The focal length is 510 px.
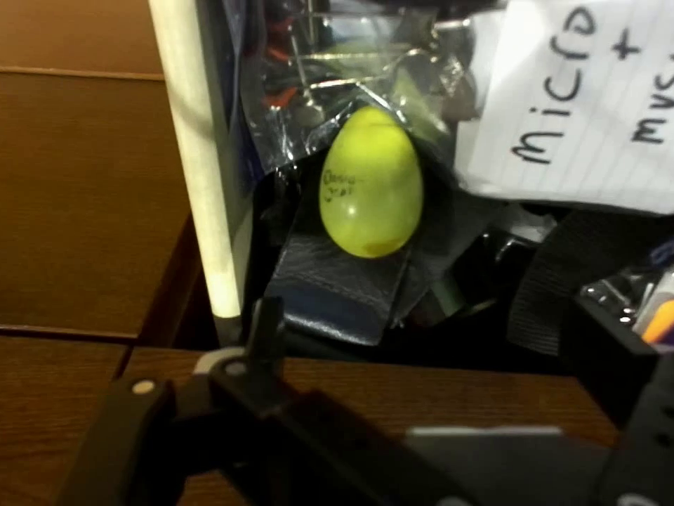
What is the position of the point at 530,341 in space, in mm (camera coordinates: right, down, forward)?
(78, 36, 210)

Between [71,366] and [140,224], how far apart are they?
80 millimetres

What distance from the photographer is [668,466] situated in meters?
0.077

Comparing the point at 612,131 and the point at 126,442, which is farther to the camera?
the point at 612,131

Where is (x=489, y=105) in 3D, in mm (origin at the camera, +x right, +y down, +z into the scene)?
(47, -45, 160)

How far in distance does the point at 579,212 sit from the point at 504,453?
12.8 centimetres

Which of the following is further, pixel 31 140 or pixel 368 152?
pixel 31 140

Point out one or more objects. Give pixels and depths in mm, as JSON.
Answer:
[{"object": "open drawer", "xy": [203, 176], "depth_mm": 168}, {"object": "paper label", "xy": [609, 106], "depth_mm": 155}]

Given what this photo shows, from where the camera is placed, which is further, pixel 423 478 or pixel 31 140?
pixel 31 140

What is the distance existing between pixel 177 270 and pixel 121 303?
29 millimetres

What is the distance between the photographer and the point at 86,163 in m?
0.279

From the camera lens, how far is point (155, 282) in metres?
0.221

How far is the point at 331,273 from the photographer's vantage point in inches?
8.00

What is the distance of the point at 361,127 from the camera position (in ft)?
0.572

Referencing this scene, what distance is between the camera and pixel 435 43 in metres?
0.150

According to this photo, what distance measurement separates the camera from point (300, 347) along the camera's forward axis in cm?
20.9

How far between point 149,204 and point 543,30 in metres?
0.192

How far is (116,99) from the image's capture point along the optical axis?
327 mm
